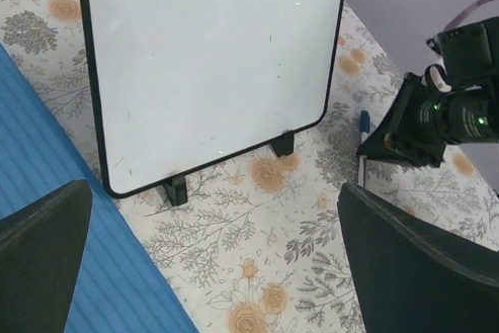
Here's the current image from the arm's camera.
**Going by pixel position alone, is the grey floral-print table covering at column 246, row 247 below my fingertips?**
Yes.

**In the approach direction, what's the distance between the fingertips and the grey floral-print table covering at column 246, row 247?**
The fingertips would draw even with the grey floral-print table covering at column 246, row 247 after a forward move of 12.3 centimetres.

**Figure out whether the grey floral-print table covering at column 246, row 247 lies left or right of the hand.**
The grey floral-print table covering at column 246, row 247 lies to the gripper's right.

